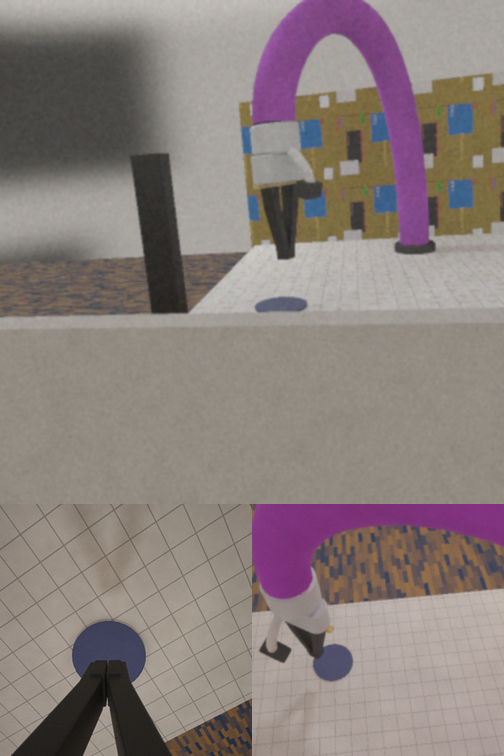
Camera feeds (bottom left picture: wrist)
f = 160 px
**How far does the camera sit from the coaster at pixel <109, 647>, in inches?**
The depth is 7.3 in.

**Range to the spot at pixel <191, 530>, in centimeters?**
It's about 16.1 cm away.

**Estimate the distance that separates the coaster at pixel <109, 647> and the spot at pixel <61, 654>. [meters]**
It's about 0.059 m.

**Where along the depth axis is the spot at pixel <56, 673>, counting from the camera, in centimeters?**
Around 19.6 cm.

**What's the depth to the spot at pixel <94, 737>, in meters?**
Roughly 0.222 m from the viewpoint.

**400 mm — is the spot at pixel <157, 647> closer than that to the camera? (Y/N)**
Y

